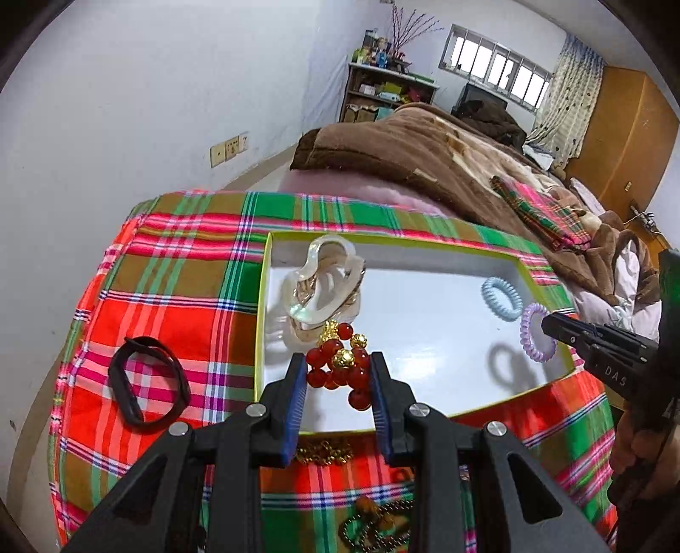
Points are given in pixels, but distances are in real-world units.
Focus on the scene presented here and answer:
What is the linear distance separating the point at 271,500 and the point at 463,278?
25.9 centimetres

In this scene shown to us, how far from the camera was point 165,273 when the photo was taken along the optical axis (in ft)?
0.633

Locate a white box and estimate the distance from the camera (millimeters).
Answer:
(425,323), 209 millimeters

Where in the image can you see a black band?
(146,378)

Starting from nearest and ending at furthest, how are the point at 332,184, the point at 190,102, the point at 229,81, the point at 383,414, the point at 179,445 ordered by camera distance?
the point at 179,445 → the point at 383,414 → the point at 332,184 → the point at 190,102 → the point at 229,81

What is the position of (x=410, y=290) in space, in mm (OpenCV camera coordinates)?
(68, -2, 229)

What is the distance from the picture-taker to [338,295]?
16.5cm

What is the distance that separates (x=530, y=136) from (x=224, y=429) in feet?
9.130

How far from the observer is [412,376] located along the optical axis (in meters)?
0.176

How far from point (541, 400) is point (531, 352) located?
6.2cm

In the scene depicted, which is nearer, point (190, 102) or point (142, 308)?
point (142, 308)

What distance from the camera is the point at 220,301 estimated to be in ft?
0.617

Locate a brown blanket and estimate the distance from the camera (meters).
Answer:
[425, 149], 0.465 meters

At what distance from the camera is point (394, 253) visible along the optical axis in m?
0.233

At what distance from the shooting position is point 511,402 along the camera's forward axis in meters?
0.171

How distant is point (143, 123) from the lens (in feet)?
1.554

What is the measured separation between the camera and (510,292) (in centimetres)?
24.6

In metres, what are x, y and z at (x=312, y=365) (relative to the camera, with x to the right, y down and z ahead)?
(-0.011, 0.033, 0.116)

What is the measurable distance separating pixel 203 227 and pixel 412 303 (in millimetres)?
214

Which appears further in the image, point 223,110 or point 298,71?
point 298,71

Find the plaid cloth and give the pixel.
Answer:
[169, 272]

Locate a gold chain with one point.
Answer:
(322, 453)
